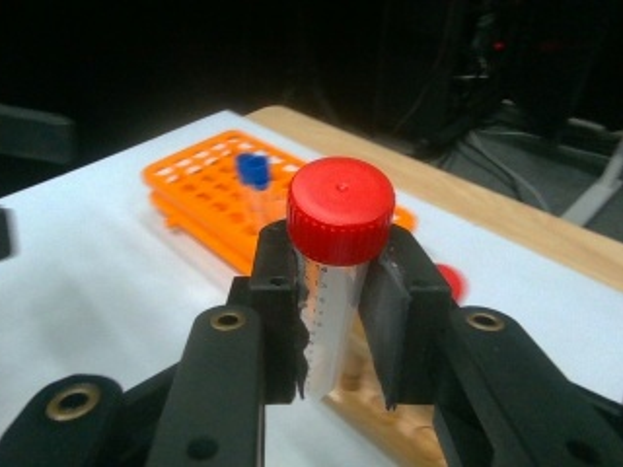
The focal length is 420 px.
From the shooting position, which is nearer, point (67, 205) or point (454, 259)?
point (454, 259)

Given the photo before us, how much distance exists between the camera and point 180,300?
1.128 ft

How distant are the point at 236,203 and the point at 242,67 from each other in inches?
49.63

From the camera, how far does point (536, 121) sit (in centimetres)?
167.4

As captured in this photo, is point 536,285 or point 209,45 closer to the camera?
point 536,285

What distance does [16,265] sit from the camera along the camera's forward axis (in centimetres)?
37.3

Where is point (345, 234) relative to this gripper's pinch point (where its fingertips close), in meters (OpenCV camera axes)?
(0.003, -0.006, -0.040)

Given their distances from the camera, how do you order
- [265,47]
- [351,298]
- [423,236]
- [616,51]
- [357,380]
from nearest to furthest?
[351,298] < [357,380] < [423,236] < [265,47] < [616,51]

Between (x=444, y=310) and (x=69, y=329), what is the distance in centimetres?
33.0

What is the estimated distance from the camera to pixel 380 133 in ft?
5.428

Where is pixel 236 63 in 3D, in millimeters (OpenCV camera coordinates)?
(-261, -591, 1451)

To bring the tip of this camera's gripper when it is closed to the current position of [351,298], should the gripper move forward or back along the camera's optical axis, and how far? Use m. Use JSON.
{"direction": "back", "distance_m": 0.022}

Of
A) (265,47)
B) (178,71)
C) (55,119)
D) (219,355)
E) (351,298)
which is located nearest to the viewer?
(219,355)

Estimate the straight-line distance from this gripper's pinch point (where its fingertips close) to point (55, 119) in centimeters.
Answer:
19.2

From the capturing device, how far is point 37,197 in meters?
0.456

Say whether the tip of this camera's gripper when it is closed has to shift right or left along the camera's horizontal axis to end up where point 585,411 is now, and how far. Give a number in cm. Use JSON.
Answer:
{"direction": "right", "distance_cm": 3.0}

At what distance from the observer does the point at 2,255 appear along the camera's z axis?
0.524 ft

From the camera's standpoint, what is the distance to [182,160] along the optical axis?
429 millimetres

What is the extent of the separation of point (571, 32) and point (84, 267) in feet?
5.592

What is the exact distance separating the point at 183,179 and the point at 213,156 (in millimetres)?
50

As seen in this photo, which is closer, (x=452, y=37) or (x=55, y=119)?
(x=55, y=119)

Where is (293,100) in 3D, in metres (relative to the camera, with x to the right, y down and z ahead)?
(-0.075, -0.530, 1.679)

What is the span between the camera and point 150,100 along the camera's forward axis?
1.195m

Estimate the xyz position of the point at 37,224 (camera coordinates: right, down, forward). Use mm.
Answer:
(-282, -9, 419)

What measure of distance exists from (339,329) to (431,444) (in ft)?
0.604

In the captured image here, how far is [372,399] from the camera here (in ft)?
0.864

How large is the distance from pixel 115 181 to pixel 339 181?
47.0cm
